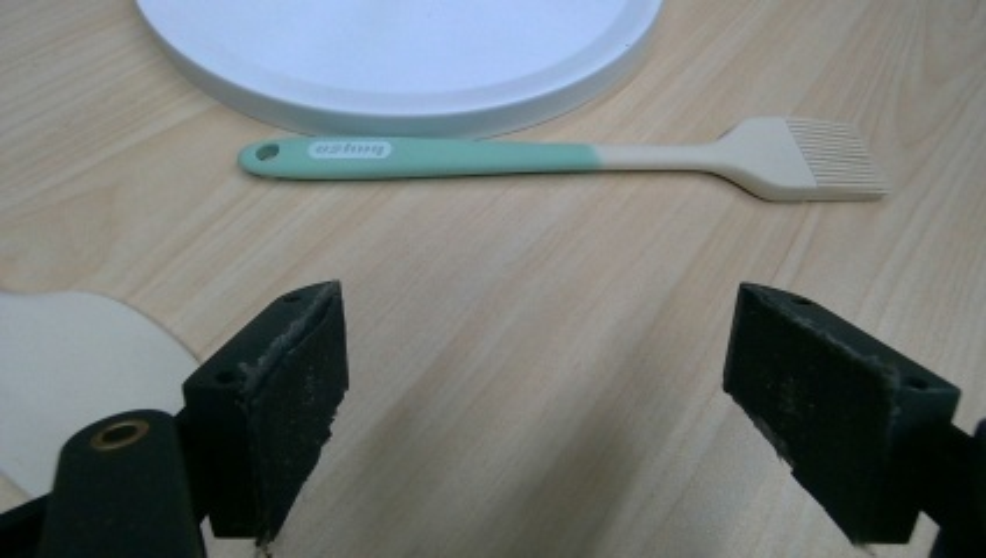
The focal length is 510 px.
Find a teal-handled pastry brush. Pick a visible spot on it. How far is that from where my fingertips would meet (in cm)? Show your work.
Where the fingertips would meet: at (536, 312), depth ≈ 11.4 cm
Teal-handled pastry brush: at (559, 159), depth ≈ 15.7 cm
Forward = object depth − fingertip depth = 15.7 − 11.4 = 4.3 cm
Right of the fingertips ≈ 1.1 cm
Down from the fingertips ≈ -4.5 cm
Distance = √(forward² + right² + down²) = √(4.3² + 1.1² + (-4.5)²) = 6.3 cm
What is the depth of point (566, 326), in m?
0.137
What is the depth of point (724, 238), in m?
0.154
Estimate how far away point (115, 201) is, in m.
0.146
